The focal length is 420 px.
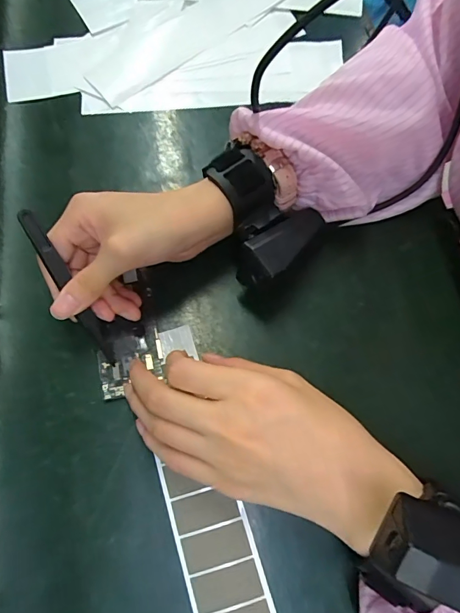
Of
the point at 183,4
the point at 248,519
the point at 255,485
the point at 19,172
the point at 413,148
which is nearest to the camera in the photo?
the point at 255,485

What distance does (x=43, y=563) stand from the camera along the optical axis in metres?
0.244

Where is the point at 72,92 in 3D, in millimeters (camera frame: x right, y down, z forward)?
(-143, -192, 370)

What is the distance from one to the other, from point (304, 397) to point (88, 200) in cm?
17.5

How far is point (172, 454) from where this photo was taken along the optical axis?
0.238 meters

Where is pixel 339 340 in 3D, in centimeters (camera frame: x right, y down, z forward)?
(7.8, 2.5, 30.9)

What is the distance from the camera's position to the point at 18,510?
0.253 meters

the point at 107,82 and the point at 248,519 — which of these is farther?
the point at 107,82

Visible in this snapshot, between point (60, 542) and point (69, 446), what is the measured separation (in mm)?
57

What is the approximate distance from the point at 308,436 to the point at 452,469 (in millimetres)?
110

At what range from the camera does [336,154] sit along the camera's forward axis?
0.301 m

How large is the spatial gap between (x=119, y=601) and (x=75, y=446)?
9.5cm

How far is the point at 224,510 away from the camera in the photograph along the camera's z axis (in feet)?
0.858

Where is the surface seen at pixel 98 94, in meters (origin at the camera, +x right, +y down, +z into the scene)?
(-0.119, -0.190, 0.370)

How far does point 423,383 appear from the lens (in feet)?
0.973

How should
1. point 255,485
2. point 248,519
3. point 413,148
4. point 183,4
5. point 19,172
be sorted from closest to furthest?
point 255,485 → point 248,519 → point 413,148 → point 19,172 → point 183,4

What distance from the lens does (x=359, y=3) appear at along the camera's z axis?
0.423 m

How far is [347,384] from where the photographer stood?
29.3 centimetres

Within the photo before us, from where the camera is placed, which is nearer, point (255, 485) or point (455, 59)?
point (255, 485)

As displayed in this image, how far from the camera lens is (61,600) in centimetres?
23.8

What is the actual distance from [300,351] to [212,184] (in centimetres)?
13.1

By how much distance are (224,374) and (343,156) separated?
0.179 m

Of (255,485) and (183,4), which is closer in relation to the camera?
(255,485)
